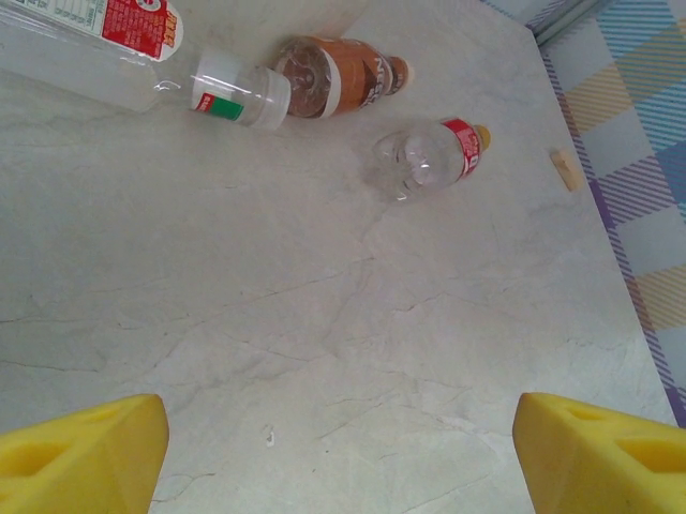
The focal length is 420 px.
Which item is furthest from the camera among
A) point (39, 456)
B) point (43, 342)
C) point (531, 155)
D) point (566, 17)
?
point (566, 17)

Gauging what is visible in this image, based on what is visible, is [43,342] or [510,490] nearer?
[43,342]

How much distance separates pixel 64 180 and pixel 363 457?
25.3 centimetres

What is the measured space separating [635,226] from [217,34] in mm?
686

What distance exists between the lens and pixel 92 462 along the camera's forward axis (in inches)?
2.63

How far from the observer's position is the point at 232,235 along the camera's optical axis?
283 millimetres

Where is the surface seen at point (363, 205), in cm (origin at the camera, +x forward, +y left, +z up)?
(36.2, -2.3, 4.6)

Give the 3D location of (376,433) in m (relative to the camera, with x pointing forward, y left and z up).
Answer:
(0.296, -0.028, -0.123)

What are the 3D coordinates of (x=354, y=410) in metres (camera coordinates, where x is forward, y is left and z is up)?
(0.292, -0.012, -0.106)

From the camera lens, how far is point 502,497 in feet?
1.125

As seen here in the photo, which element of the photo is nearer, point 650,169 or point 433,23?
point 433,23

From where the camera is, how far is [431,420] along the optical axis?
32.8cm

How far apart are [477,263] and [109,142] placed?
1.106 feet

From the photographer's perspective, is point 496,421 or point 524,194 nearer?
point 496,421

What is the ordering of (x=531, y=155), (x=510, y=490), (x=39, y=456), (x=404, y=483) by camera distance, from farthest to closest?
(x=531, y=155) → (x=510, y=490) → (x=404, y=483) → (x=39, y=456)

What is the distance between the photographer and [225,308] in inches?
10.39

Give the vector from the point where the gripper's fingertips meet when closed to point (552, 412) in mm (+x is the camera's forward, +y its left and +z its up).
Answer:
(-15, -40, 6)

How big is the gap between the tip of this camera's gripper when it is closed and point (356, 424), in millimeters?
212

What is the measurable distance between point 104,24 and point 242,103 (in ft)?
0.282

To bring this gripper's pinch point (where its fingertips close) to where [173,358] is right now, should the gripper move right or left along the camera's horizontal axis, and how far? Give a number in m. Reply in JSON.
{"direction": "left", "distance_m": 0.094}

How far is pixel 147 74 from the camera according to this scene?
0.783ft

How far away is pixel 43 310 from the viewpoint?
0.210 m

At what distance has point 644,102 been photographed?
663 mm

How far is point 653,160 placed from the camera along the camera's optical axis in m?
0.653

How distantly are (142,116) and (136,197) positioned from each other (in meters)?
0.059

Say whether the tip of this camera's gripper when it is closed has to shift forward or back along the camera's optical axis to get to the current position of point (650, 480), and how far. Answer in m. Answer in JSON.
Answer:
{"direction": "back", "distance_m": 0.035}

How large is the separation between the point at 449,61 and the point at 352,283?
36.2 cm
